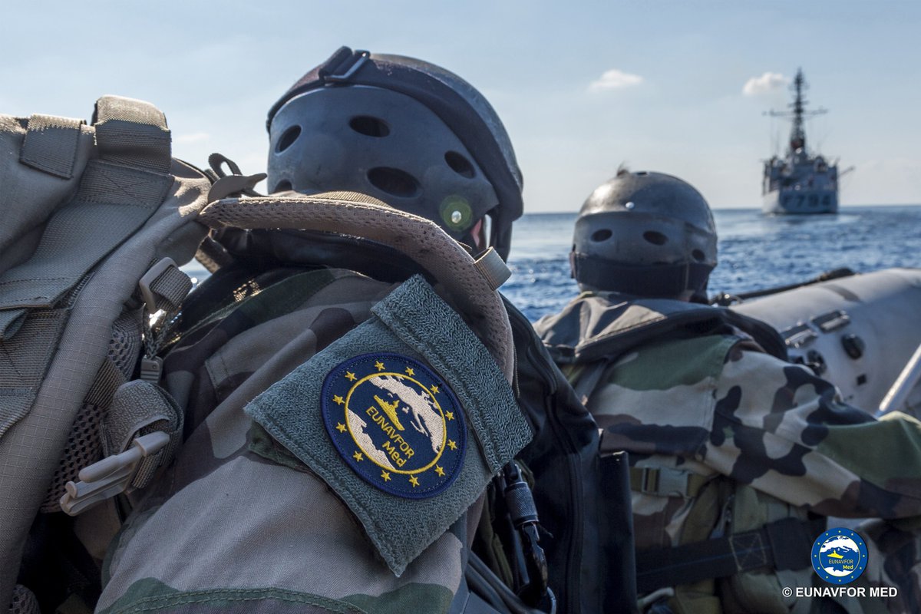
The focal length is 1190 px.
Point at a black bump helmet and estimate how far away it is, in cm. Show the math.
Location: (397, 143)
Edge pixels: (276, 102), (521, 183)
Size in the image = √((521 - 276)² + (183 - 102)²) = 258 px
Real size ≈ 24.6 cm
Distance = focal length × real size / size in the image = 1190 × 24.6 / 258 = 113.5 cm
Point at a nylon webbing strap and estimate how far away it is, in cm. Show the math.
Location: (728, 554)
Edge pixels: (636, 575), (824, 529)
Size in the image = √((824 - 636)² + (575 - 529)²) = 194 px
Real size ≈ 25.4 cm
Distance = focal length × real size / size in the image = 1190 × 25.4 / 194 = 155.8 cm
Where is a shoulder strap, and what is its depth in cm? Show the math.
Location: (395, 236)
Edge pixels: (212, 203), (506, 313)
Size in the image = √((506 - 212)² + (313 - 203)²) = 314 px
Real size ≈ 23.4 cm
Distance = focal length × real size / size in the image = 1190 × 23.4 / 314 = 88.7 cm
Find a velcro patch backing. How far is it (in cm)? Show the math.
Location: (411, 395)
Edge pixels: (378, 304), (417, 555)
Size in the image = √((417 - 378)² + (555 - 304)²) = 254 px
Real size ≈ 17.5 cm
Distance = focal length × real size / size in the image = 1190 × 17.5 / 254 = 82.0 cm
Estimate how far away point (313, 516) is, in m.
0.780
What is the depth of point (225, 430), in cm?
82.8
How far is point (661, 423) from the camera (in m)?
1.629
